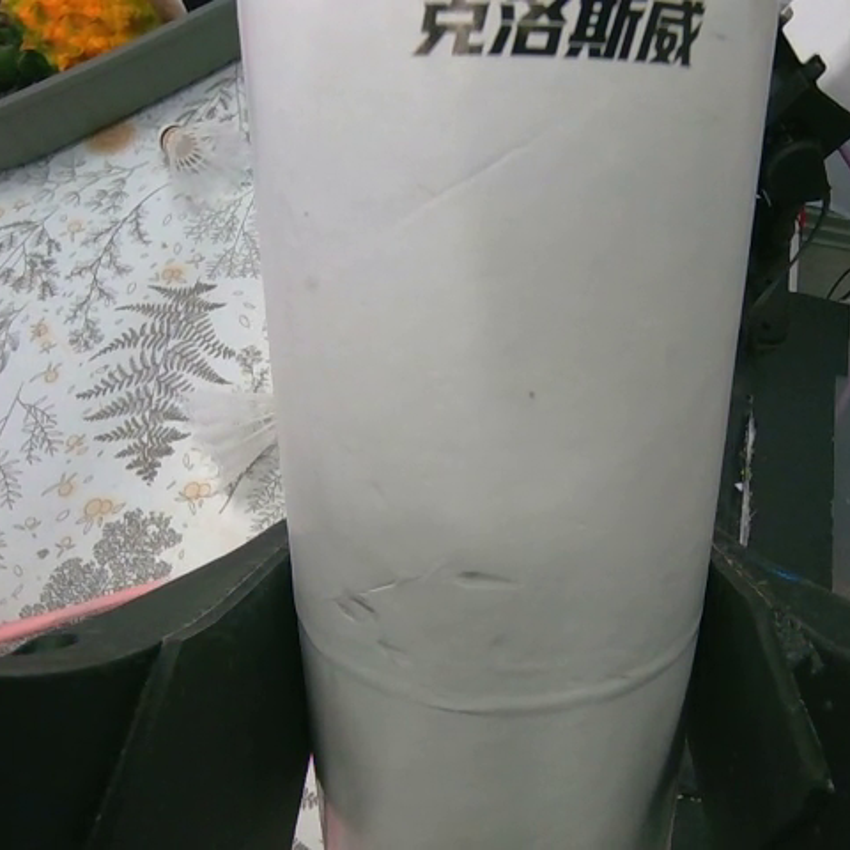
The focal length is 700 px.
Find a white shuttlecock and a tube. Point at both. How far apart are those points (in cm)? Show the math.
White shuttlecock: at (232, 424), depth ≈ 45.2 cm
Tube: at (505, 190), depth ≈ 6.4 cm
Difference across the image ≈ 18.0 cm
Depth difference = 45.2 − 6.4 = 38.8 cm
Distance = √(difference across the image² + depth difference²) = √(18.0² + 38.8²) = 42.8 cm
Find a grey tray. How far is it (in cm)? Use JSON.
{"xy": [39, 119], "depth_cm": 52.3}
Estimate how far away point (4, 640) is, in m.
0.367
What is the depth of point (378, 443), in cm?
7.6
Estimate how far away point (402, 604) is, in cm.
8.2
